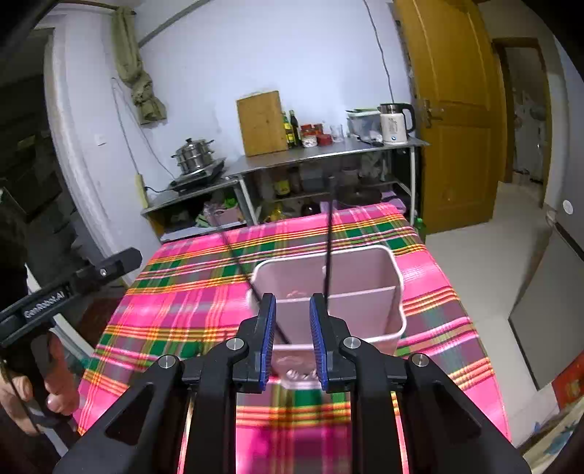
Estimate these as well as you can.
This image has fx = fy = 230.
Less than 0.48 m from the camera: is that where point (431,115) is? Answer in JSON.
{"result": false}
Tell me the distance from the camera to point (215,286). Answer in m. Answer in JSON.
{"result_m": 0.456}
Need to know if point (243,189) is further from the camera than point (372,206). Answer in JSON.
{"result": true}
Who's closer to the camera, point (350,234) or point (275,128)? Answer in JSON.
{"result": "point (350,234)"}
